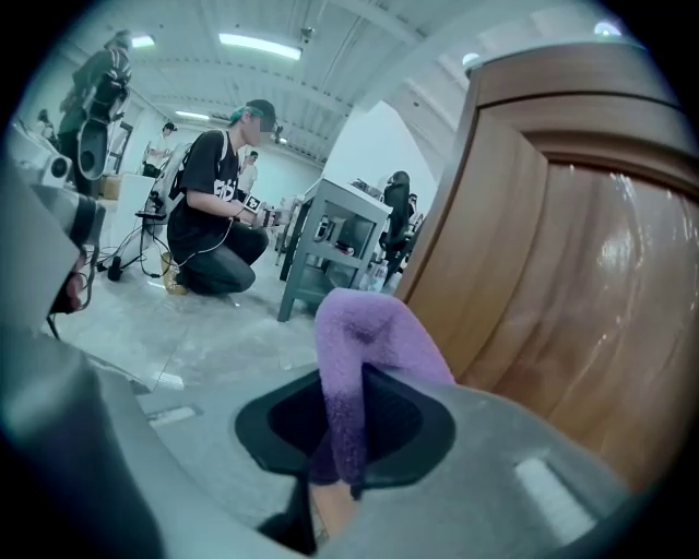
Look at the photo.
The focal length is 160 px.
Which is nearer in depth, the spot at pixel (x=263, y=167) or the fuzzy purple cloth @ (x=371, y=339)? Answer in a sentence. Comparing how far the spot at pixel (x=263, y=167) and the fuzzy purple cloth @ (x=371, y=339) are from the camera, the nearer is the fuzzy purple cloth @ (x=371, y=339).
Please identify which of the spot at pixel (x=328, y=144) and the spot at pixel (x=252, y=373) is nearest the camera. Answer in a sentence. Comparing the spot at pixel (x=328, y=144) and the spot at pixel (x=252, y=373), the smaller distance from the camera belongs to the spot at pixel (x=252, y=373).
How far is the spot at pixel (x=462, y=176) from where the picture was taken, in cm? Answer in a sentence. In this image, the depth of the spot at pixel (x=462, y=176) is roughly 8.7 centimetres.
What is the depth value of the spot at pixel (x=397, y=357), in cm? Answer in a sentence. The spot at pixel (x=397, y=357) is at a depth of 9.2 centimetres.
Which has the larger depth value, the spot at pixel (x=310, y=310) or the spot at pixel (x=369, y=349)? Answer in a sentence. As for the spot at pixel (x=310, y=310) and the spot at pixel (x=369, y=349), the farther away is the spot at pixel (x=310, y=310).
